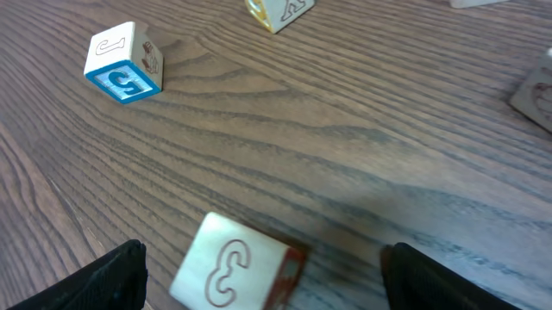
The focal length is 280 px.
- How far must you still advance to be level with the numbered cube near [123, 67] in centimeters? Format: JSON
- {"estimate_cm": 8.4}
- How far must you still advance to be level with the pale printed cube near [531, 99] in centimeters? Format: JSON
- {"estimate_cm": 2.9}
- how much sideways and how much vertical for the gripper to target the pale printed cube near [531, 99]
Use centimeters. Format: JSON Count right and down as positive.
- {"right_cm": 9.4, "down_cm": -4.7}
- My camera shows the numbered cube near [123, 67]; should I move up or down in this frame to point straight at it? Format: JSON
- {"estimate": "up"}
- Need the left-right offset of the numbered cube near [123, 67] wrt the fingertips. Use centimeters. Format: JSON Positive means right.
- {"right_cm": -8.2}
